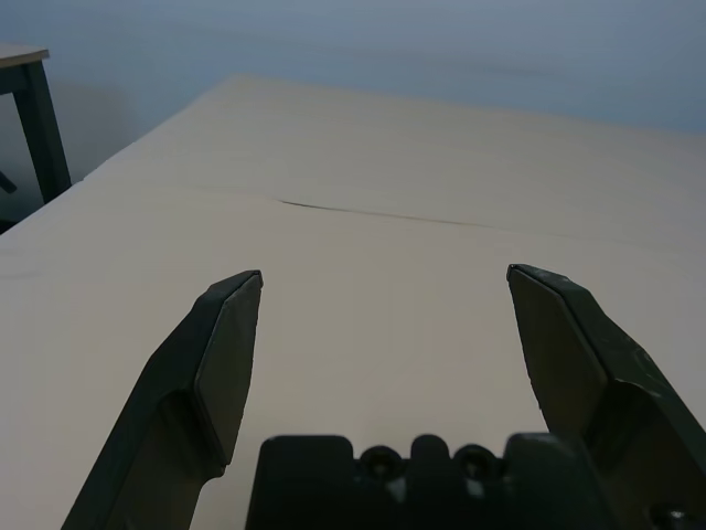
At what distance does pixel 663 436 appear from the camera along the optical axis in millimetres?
69

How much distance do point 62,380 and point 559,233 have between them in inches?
16.10

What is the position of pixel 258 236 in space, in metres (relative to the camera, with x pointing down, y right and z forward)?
(-0.025, -0.074, 0.344)

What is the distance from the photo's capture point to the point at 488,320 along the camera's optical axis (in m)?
0.290

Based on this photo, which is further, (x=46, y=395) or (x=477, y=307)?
(x=477, y=307)

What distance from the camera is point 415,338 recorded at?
0.266m

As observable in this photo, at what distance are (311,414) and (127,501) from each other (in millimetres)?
150

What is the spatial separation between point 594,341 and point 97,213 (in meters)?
0.361

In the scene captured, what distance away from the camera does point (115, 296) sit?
26.1cm

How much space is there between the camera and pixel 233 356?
0.334 ft

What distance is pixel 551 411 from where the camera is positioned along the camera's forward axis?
0.317 ft

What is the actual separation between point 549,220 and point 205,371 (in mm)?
430

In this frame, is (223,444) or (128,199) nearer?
(223,444)

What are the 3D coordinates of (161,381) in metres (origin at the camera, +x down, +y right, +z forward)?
(0.021, -0.035, 0.079)

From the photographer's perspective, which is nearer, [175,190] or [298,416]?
[298,416]

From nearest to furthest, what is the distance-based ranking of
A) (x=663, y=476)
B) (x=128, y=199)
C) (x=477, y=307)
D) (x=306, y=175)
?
(x=663, y=476), (x=477, y=307), (x=128, y=199), (x=306, y=175)

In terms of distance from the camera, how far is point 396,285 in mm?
312

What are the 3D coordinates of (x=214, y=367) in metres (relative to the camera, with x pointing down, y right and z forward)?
(0.020, -0.028, 0.089)

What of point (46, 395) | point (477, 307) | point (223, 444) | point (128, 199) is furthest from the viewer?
point (128, 199)

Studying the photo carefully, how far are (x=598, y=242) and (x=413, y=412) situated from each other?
0.979 feet

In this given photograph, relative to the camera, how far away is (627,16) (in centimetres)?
77.0

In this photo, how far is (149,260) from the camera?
29.8 cm

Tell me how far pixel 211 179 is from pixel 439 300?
256 mm
